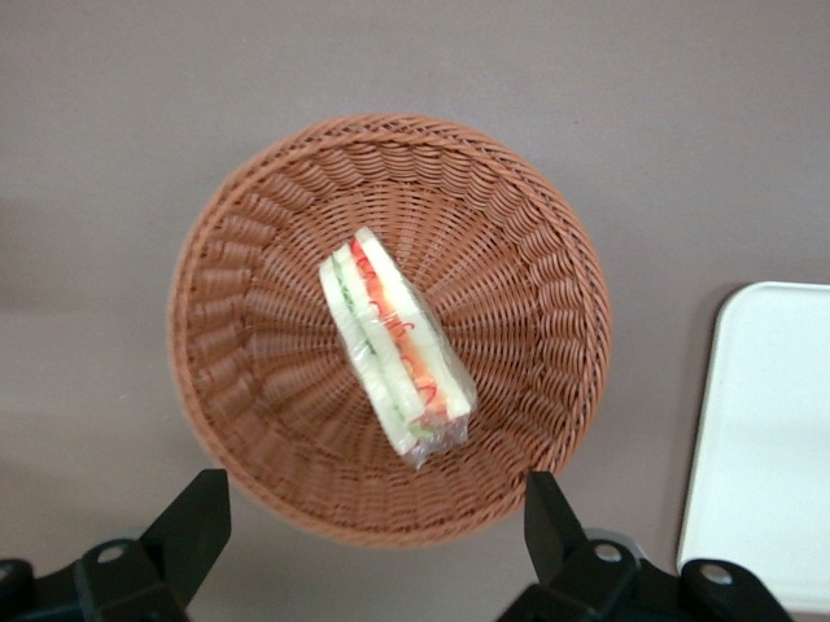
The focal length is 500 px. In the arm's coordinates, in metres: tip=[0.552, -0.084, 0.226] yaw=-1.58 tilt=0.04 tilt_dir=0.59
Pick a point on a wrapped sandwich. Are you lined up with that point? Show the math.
Wrapped sandwich: pixel (396, 342)
Going straight down, the gripper lands at: (399, 389)
Offset right in the image: about -0.002 m
Offset up in the image: about 0.022 m
Image right, in the arm's axes = (cos(yaw), sin(yaw)) = (cos(-1.58), sin(-1.58)) = (-0.009, -1.000)
Image up, in the arm's axes = (-sin(yaw), cos(yaw)) = (1.000, -0.009)
Move = offset right * image right + offset up * image up = -0.002 * (-0.009, -1.000) + 0.022 * (1.000, -0.009) = (0.022, 0.002) m
Target = tip + move = (0.552, -0.084) + (0.022, 0.002) = (0.574, -0.082) m
Distance to move = sqrt(0.022^2 + 0.002^2) = 0.022 m
Lined up (within 0.02 m)? 0.022 >= 0.02, so no
